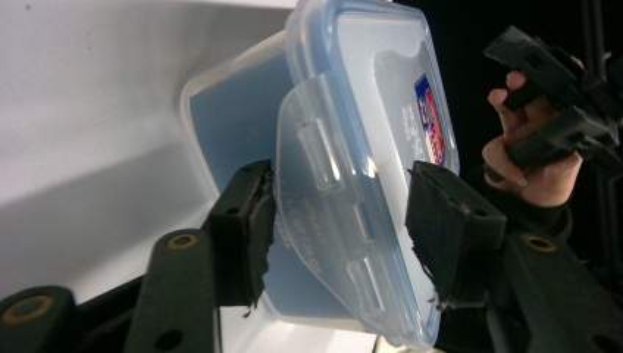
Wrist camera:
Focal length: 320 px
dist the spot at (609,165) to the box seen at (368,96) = 221 mm
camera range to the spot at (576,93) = 252 mm
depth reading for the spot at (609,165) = 210 mm
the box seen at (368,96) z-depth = 86 mm
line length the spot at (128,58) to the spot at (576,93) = 310 mm
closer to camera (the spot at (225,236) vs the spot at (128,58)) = the spot at (225,236)
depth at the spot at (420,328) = 114 mm
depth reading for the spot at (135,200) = 100 mm
